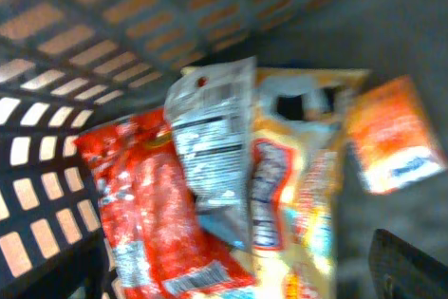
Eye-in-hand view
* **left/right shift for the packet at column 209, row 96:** 2 cm left
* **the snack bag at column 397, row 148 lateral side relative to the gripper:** Right
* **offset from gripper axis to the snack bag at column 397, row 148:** 11 cm right, 3 cm down
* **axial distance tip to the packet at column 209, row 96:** 13 cm
